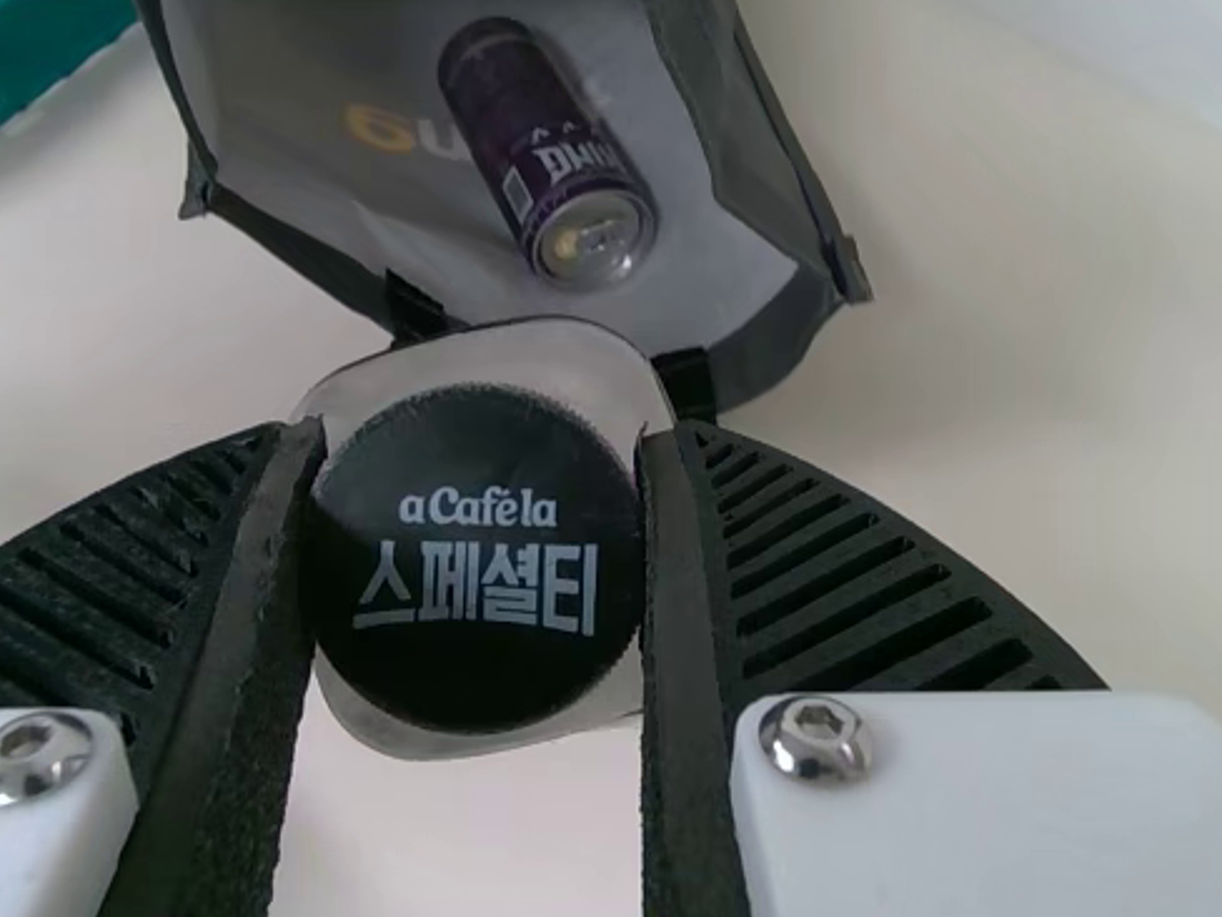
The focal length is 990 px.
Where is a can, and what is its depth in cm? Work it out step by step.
Pixel: (577, 206)
Endpoints: (489, 189), (595, 119)
Apparent size = √((595 - 489)² + (189 - 119)²) = 127 px
True size ≈ 5.7 cm
Distance = focal length × true size / apparent size = 990 × 5.7 / 127 = 44.4 cm
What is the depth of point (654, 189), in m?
0.460
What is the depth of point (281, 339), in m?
0.491
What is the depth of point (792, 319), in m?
0.379
